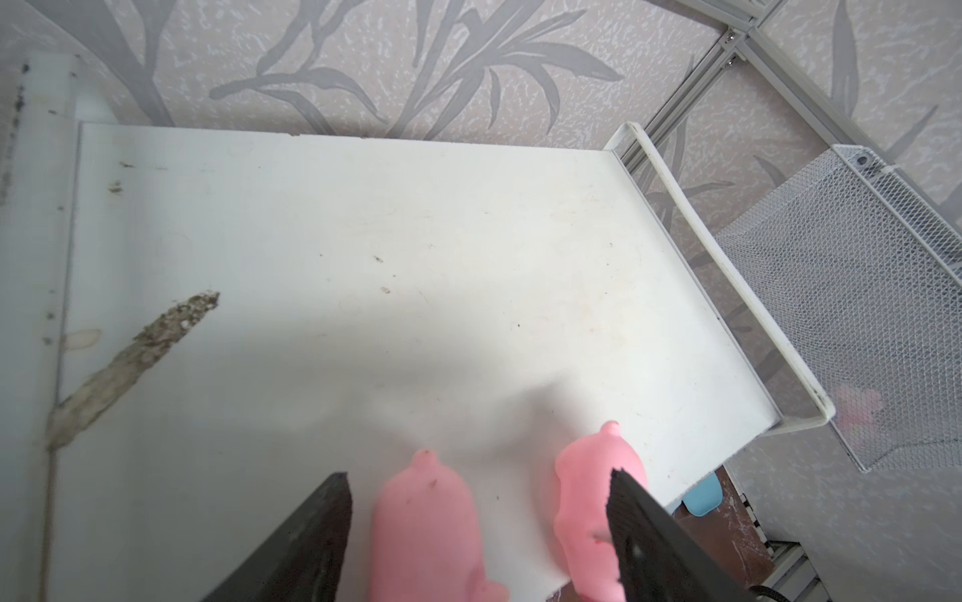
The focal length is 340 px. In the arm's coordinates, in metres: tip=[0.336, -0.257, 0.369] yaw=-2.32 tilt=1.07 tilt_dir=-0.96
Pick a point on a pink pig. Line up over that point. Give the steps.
Pink pig: at (426, 546)
Where the gripper would land: (476, 495)
Error right in the picture ≈ -0.014 m
Error up in the picture ≈ -0.012 m
Picture right, in the arm's axes = (cos(yaw), sin(yaw)) = (cos(-2.32), sin(-2.32)) = (-0.681, -0.732)
Picture up, in the arm's axes = (-sin(yaw), cos(yaw)) = (0.732, -0.681)
Move = error right * picture right + error up * picture up = -0.014 * (-0.681, -0.732) + (-0.012) * (0.732, -0.681) = (0.001, 0.018) m
New position = tip + move = (0.336, -0.257) + (0.001, 0.018) = (0.337, -0.239) m
Distance to move = sqrt(0.001^2 + 0.018^2) = 0.018 m
Lined up to begin with (within 0.02 m)? 0.018 < 0.02, so yes
